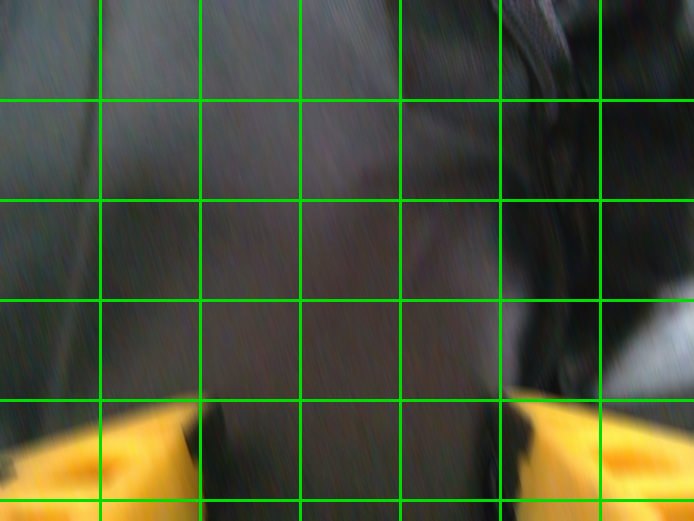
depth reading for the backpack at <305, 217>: 0.11m.
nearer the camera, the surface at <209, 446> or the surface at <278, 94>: The surface at <209, 446>.
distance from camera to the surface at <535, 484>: 0.07m.
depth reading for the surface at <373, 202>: 0.11m.
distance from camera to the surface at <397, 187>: 0.11m.
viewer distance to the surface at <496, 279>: 0.10m.
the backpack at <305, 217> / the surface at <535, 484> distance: 0.08m.
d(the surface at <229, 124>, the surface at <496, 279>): 0.08m.
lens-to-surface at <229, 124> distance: 0.11m.
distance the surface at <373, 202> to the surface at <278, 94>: 0.04m.
